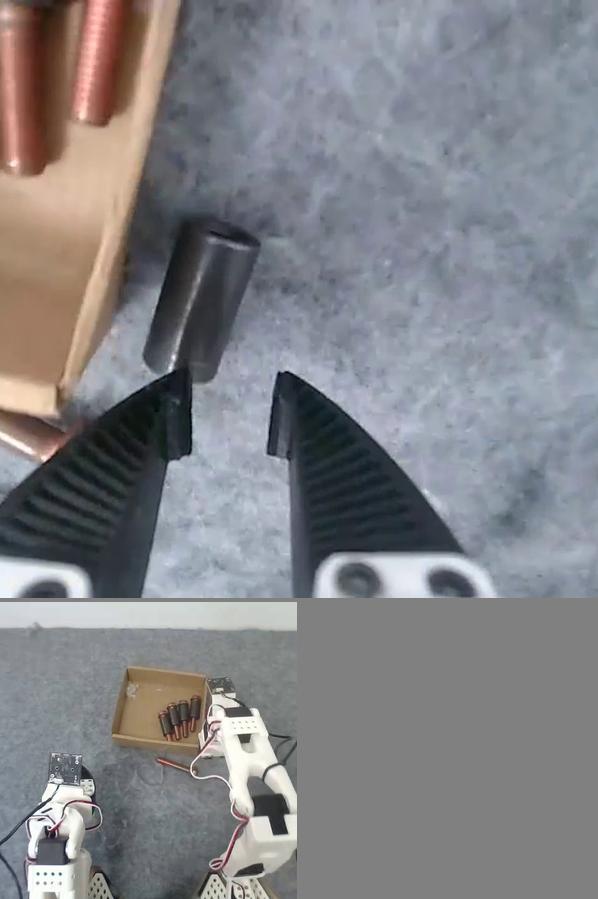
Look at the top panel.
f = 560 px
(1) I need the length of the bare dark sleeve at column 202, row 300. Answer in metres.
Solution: 0.04 metres end to end.
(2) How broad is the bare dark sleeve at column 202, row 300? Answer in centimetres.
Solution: Probably around 2 centimetres.
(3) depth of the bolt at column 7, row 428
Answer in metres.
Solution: The camera is 0.14 metres from the bolt at column 7, row 428.
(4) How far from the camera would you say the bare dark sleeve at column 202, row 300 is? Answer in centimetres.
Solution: The camera is 13 centimetres from the bare dark sleeve at column 202, row 300.
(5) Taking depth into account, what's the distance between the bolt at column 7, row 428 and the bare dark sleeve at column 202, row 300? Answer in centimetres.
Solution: Somewhere around 6 centimetres.
